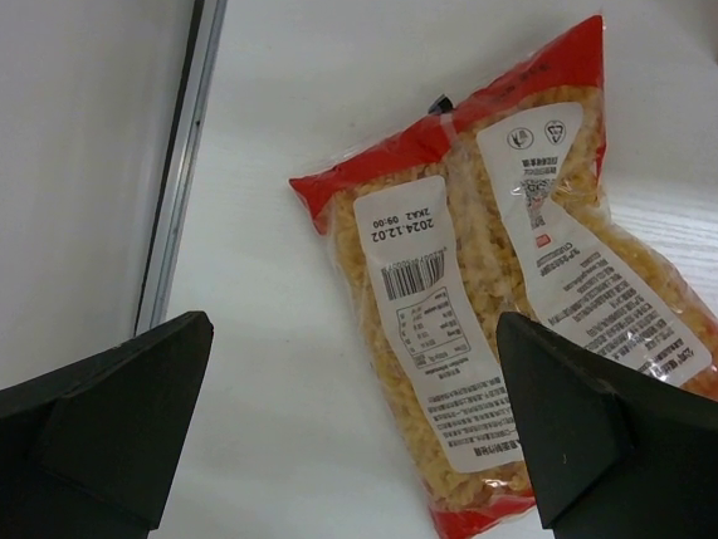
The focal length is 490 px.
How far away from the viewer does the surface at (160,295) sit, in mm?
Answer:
352 mm
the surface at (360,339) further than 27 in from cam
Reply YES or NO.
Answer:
NO
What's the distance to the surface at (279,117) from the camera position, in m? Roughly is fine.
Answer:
0.31 m
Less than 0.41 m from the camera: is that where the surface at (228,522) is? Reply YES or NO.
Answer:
YES
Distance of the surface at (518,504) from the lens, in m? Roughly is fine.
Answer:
0.22 m
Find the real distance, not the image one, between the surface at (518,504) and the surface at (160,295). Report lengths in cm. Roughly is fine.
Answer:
27 cm
